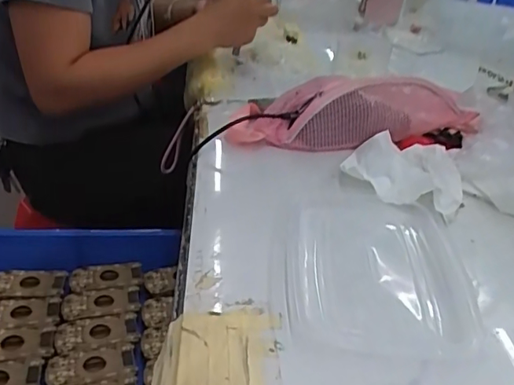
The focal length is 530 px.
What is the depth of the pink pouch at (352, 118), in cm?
69.6
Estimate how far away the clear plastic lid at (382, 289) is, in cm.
47.0
